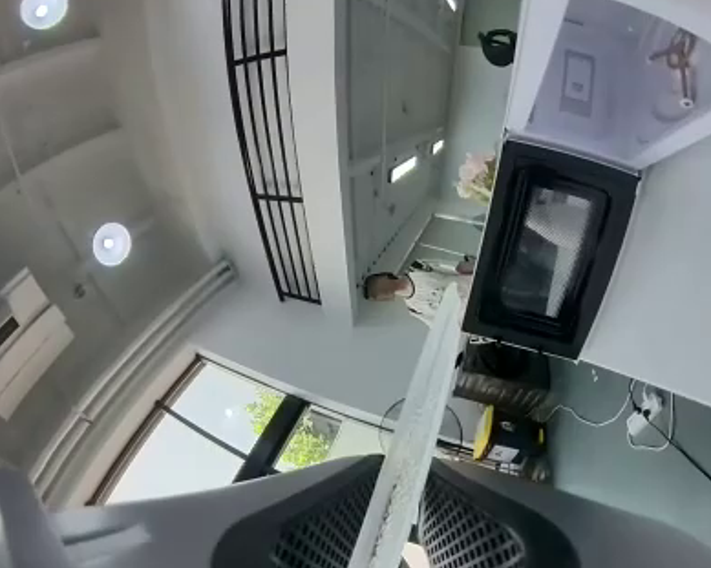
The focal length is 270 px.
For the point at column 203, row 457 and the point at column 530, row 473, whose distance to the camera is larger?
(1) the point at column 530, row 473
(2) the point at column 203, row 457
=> (2) the point at column 203, row 457
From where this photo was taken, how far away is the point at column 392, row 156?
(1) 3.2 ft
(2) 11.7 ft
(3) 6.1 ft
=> (2) 11.7 ft
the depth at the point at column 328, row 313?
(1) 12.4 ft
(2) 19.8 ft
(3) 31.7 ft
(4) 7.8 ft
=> (1) 12.4 ft
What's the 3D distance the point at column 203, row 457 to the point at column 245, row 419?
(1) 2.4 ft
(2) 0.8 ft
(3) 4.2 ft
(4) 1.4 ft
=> (1) 2.4 ft
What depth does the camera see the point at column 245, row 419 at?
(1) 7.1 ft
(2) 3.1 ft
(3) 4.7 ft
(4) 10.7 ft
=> (4) 10.7 ft
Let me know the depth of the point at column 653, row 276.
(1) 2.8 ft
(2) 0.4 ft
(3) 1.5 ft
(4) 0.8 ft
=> (4) 0.8 ft
